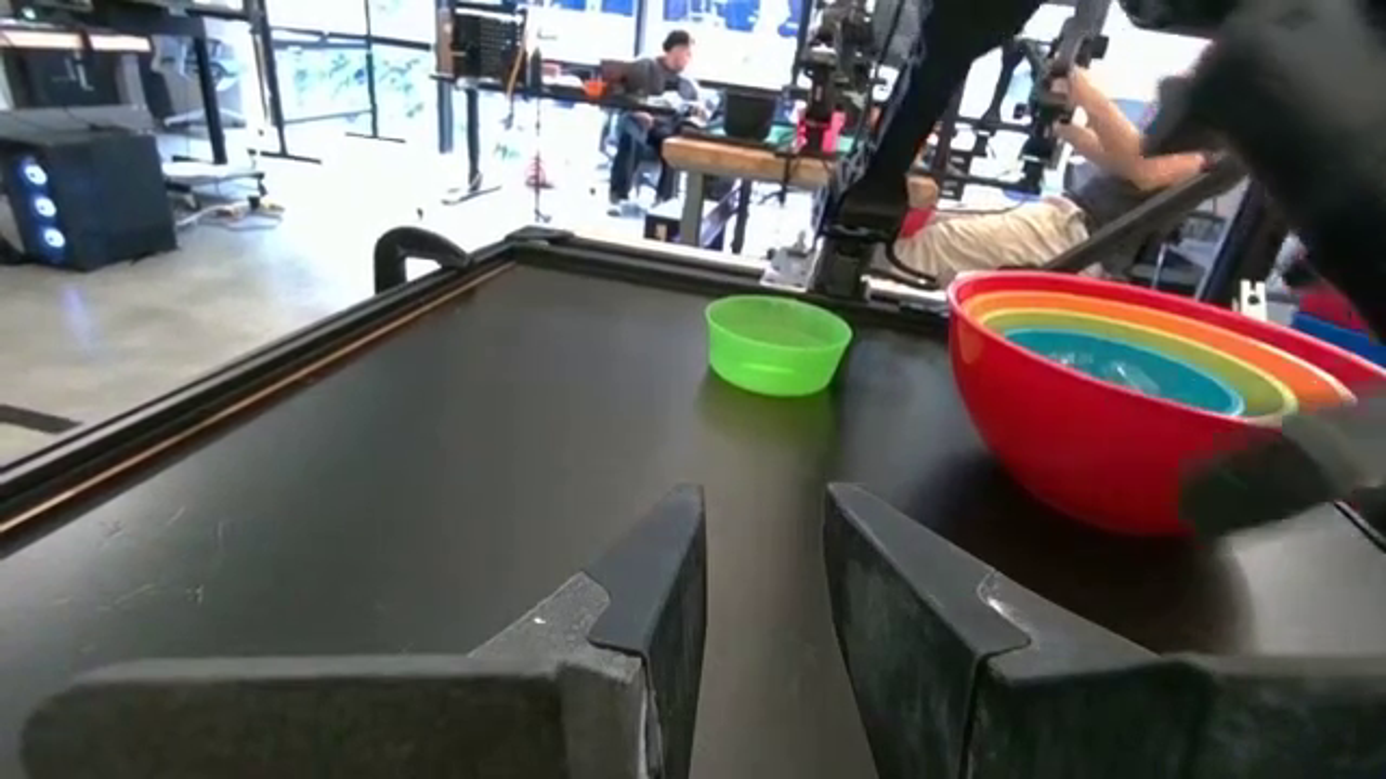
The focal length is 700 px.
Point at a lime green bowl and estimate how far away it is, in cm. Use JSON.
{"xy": [767, 360], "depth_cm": 52.6}
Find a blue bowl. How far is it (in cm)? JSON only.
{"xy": [1129, 366], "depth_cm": 48.1}
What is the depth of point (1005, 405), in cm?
39.5
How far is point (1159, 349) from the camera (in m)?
0.482
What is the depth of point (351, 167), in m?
4.237
